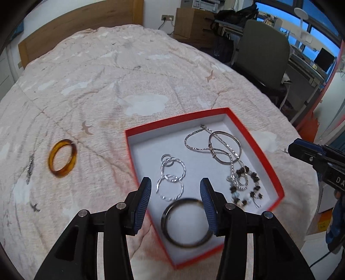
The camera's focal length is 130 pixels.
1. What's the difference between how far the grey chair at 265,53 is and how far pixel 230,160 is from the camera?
approx. 33.9 centimetres
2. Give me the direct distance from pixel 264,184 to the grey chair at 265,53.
approx. 89.2 centimetres
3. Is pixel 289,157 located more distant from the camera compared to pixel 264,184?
yes
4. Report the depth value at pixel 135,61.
approx. 43.1 centimetres
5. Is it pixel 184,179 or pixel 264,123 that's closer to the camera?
pixel 184,179
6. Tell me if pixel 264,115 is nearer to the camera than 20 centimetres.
no
